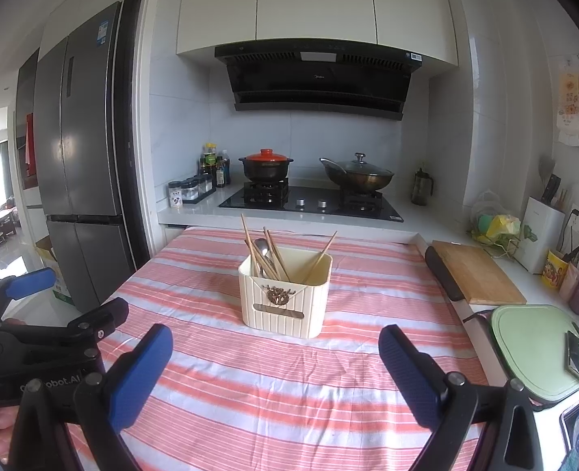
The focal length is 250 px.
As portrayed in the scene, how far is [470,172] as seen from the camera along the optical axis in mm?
782

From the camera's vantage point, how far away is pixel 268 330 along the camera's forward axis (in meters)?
0.459

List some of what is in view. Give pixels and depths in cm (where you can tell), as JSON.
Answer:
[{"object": "metal spoon", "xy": [263, 251], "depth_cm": 51.9}, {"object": "green board", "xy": [535, 349]}, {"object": "wooden cutting board", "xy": [475, 273], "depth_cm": 53.0}, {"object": "cream ribbed utensil holder", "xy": [285, 302], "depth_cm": 41.9}, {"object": "pink-and-white striped cloth", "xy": [279, 397], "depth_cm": 32.6}]

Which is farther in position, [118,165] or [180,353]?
[118,165]

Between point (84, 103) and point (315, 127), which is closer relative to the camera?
point (84, 103)

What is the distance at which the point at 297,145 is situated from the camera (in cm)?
132.2

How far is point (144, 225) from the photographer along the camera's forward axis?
0.893m

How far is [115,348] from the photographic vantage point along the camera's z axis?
1.194ft

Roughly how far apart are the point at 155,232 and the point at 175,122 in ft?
1.673

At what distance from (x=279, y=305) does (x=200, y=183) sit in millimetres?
869

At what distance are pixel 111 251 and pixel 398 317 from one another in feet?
3.961

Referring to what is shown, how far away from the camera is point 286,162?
1096 millimetres

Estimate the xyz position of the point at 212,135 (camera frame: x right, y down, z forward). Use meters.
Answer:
(-0.445, -0.596, 1.346)

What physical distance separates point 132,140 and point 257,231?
0.603 m

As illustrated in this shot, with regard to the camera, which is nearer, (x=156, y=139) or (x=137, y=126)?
(x=137, y=126)

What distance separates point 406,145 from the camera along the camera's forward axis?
1.226m

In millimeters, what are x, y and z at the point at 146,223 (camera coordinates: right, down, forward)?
(-570, -57, 886)

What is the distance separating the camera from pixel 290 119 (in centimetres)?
127.0
